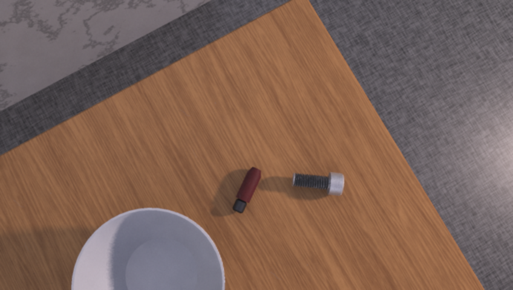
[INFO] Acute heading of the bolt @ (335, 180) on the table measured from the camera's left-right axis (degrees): 6
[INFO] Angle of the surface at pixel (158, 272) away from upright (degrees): 90
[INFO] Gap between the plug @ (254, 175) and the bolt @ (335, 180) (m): 0.035
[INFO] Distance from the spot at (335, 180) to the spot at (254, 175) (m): 0.088
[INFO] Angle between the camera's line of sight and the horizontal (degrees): 83
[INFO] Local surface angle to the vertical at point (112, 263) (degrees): 38
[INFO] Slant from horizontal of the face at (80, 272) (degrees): 83
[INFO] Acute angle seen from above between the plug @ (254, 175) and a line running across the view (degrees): 65
